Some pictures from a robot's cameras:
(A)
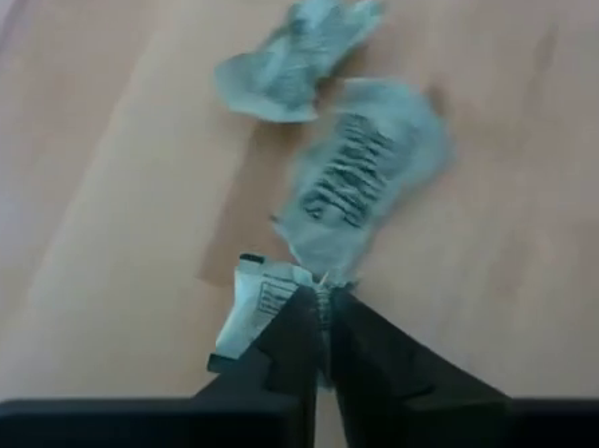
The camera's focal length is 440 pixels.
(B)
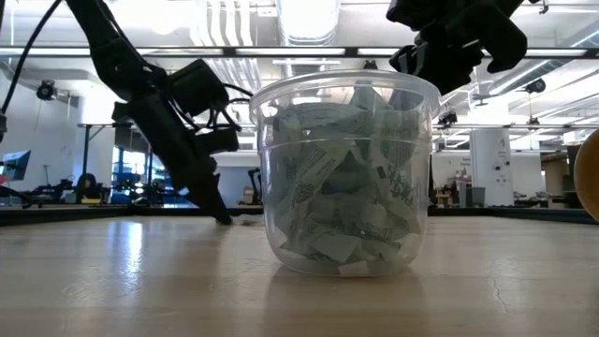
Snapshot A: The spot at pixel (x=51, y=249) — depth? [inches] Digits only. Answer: 4.7
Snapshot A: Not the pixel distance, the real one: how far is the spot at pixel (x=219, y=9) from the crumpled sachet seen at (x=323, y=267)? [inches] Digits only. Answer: 3.6
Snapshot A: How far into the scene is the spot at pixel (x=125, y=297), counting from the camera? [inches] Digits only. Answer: 4.5
